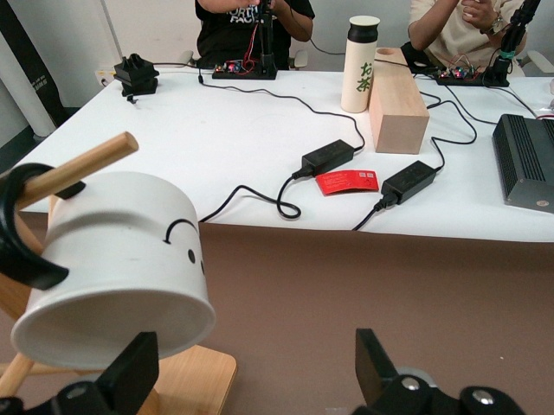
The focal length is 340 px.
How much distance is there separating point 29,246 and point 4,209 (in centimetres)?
2.4

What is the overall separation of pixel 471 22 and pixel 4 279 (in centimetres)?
136.4

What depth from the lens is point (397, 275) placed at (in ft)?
1.62

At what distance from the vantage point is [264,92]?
0.96 metres

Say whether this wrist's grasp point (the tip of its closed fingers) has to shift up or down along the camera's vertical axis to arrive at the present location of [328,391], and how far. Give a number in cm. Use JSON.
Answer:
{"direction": "down", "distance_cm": 14.2}

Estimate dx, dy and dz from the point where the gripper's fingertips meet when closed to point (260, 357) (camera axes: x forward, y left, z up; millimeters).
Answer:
(243, 13, -116)

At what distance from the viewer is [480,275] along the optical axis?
1.605 ft

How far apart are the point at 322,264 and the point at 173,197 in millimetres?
341

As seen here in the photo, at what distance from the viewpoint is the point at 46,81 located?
6.790 feet

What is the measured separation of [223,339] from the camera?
16.77 inches

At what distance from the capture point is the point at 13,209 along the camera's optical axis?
0.468 ft

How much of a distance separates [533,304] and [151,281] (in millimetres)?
513

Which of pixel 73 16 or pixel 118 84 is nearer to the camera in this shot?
pixel 118 84

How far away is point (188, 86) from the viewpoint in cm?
100.5

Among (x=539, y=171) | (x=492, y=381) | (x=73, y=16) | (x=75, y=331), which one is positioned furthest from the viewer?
(x=73, y=16)

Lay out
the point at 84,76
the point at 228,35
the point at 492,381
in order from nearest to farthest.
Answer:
the point at 492,381
the point at 228,35
the point at 84,76

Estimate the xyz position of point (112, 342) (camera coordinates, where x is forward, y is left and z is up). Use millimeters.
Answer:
(209, 105, -83)

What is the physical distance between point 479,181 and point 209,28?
129.2 centimetres

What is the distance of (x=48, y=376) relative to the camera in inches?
15.74

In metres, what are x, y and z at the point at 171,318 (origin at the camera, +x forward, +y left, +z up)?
(0.208, 0.067, -0.067)

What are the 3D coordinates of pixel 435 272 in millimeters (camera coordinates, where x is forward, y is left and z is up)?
(494, -231, -91)

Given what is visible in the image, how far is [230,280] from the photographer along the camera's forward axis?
0.49 meters

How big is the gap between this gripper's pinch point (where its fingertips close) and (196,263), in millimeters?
56

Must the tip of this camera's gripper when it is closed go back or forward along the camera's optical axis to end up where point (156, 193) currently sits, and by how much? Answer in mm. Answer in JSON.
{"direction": "forward", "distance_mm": 34}

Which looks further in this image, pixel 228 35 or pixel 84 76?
pixel 84 76

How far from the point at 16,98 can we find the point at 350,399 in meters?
2.35
